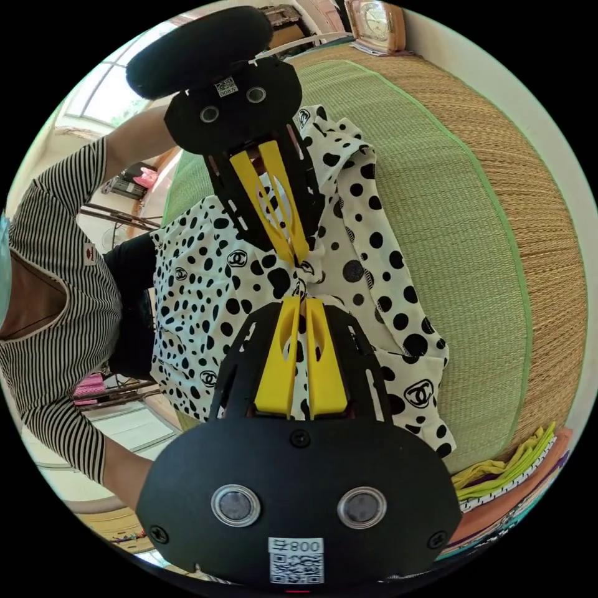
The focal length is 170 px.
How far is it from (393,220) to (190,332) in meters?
0.37

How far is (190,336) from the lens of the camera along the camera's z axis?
294 mm

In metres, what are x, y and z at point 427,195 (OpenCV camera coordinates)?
(0.149, -0.124, 0.145)

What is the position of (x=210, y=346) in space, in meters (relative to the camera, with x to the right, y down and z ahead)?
(-0.142, 0.068, 0.260)

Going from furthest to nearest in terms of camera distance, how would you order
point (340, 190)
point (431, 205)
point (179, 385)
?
point (179, 385), point (340, 190), point (431, 205)

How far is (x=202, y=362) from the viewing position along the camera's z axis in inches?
10.78

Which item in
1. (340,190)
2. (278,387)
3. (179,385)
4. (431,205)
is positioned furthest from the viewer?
(179,385)

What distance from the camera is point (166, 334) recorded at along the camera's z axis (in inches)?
12.88

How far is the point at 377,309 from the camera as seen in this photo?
0.17m

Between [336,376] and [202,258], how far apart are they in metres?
0.32

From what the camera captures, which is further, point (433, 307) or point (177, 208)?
point (177, 208)

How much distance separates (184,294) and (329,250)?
0.29 meters

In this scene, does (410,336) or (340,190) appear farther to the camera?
(340,190)

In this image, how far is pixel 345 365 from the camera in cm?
7.4

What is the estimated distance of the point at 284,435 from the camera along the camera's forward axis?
45 millimetres

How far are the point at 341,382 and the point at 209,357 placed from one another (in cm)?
26.4

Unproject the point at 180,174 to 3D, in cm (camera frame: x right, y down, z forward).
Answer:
(-36.4, -40.4, 38.0)

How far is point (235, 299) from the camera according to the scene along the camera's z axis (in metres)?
0.24

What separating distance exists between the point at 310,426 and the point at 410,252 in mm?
185

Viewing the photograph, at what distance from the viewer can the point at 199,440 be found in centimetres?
4.1

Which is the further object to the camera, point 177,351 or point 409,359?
point 177,351

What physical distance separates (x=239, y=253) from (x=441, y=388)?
0.30 meters

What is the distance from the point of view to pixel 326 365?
7.4 centimetres
